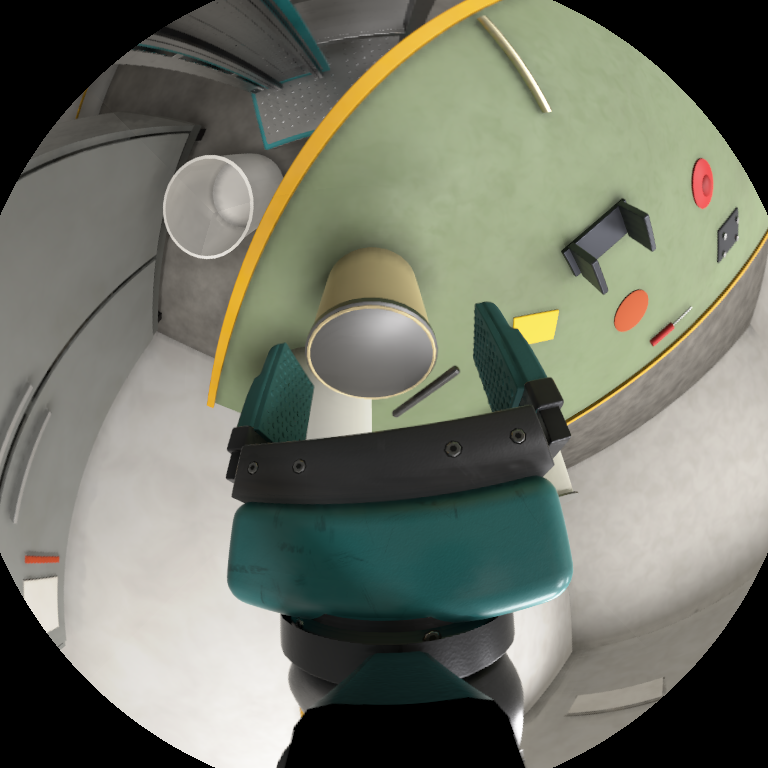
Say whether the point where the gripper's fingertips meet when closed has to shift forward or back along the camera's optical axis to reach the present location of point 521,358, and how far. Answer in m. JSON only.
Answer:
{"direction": "back", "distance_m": 0.049}

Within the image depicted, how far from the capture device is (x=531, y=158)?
157mm

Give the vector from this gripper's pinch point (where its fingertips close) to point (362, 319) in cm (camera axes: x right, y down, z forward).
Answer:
(-1.6, -2.9, 5.0)

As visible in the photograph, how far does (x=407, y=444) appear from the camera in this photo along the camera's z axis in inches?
2.57

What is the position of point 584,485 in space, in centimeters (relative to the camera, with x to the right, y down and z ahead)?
(396.7, 200.8, 361.0)

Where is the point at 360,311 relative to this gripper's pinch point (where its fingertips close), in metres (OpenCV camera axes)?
(-0.017, -0.033, 0.045)

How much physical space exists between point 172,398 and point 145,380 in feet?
0.77

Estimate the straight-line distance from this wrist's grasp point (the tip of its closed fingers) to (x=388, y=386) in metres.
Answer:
0.11

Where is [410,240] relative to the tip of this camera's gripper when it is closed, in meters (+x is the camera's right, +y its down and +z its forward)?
(0.029, -0.140, 0.117)

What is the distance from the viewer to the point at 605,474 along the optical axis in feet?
10.90

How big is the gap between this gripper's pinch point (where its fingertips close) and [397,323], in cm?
6.1

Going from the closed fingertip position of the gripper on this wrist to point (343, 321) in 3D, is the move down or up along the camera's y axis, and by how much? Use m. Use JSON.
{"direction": "up", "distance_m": 0.028}

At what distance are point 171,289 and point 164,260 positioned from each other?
19.6cm

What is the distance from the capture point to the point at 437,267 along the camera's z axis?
27.3cm

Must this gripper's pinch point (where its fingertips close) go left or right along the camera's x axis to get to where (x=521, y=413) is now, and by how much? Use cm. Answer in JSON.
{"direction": "right", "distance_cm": 3.8}

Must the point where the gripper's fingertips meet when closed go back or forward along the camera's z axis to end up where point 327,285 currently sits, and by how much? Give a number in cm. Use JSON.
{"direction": "forward", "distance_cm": 10.5}

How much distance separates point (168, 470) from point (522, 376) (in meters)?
1.57

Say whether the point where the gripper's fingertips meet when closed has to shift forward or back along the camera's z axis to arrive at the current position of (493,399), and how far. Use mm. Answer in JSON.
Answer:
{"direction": "back", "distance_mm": 24}

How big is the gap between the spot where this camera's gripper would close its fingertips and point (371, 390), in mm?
118

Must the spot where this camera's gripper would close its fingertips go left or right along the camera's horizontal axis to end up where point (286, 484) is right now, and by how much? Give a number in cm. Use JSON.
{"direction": "left", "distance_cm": 2.8}
